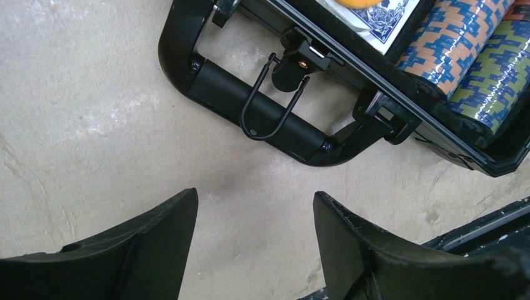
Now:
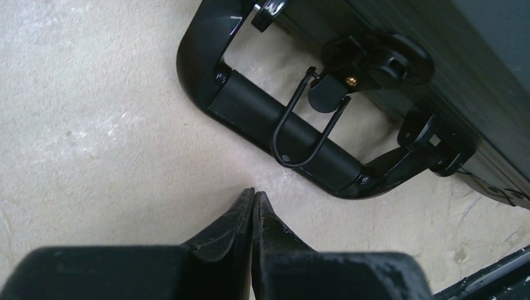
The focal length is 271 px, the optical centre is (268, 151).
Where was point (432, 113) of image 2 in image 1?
[377, 89]
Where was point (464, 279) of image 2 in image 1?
[439, 238]
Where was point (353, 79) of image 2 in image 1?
[303, 63]
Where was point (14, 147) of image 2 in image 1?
[42, 130]
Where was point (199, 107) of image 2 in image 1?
[181, 92]
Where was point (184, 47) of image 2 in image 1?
[162, 42]
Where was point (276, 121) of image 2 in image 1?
[245, 101]
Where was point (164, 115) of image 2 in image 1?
[155, 99]
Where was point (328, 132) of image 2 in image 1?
[291, 108]
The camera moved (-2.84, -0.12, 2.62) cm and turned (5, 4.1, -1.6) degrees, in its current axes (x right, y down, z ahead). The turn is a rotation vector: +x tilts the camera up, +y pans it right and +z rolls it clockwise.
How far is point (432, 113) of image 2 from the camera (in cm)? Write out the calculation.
Match in image 1: (377, 89)
Lens distortion: small
Without the rotation = (377, 89) rotated by (-5, -4.1, 1.6) degrees = (355, 117)
Parallax in x = 355 − 432 = -77 px
Pixels from centre = 355 − 268 = 87 px
Depth = (focal length × move right − pixels from centre × move ahead) ÷ parallax = (271 × (-2.84) − 87 × 2.62) ÷ (-77) = (-769.64 − 227.94) ÷ (-77) = -997.58 ÷ (-77) = 13.0 cm
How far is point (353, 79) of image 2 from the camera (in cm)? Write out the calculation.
Match in image 1: (303, 63)
Lens distortion: small
Without the rotation = (303, 63) rotated by (-5, -4.1, 1.6) degrees = (285, 90)
Parallax in x = 285 − 353 = -68 px
Pixels from centre = 285 − 268 = 17 px
Depth = (focal length × move right − pixels from centre × move ahead) ÷ parallax = (271 × (-2.84) − 17 × 2.62) ÷ (-68) = (-769.64 − 44.54) ÷ (-68) = -814.18 ÷ (-68) = 12.0 cm
